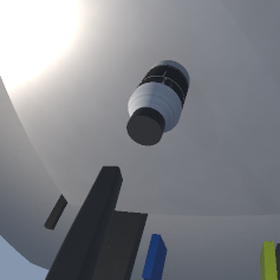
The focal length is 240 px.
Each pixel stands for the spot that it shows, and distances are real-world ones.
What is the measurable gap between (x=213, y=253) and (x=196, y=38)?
249.2cm

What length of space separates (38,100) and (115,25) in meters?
0.180

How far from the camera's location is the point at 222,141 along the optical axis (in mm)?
298

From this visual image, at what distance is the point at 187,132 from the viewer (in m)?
0.306

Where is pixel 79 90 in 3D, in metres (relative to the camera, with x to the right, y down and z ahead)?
(-0.082, -0.064, 0.316)

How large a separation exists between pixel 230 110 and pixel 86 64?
0.606 feet

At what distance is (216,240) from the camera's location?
206.6 centimetres

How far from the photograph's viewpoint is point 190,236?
2122mm

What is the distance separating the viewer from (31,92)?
13.69 inches

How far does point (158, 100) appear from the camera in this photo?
7.80 inches

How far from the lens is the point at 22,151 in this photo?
6.707 feet

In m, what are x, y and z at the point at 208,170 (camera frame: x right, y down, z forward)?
(0.097, 0.045, 0.337)

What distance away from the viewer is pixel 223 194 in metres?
0.361

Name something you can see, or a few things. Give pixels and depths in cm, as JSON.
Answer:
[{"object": "bottle", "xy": [157, 102], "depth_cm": 19.8}]
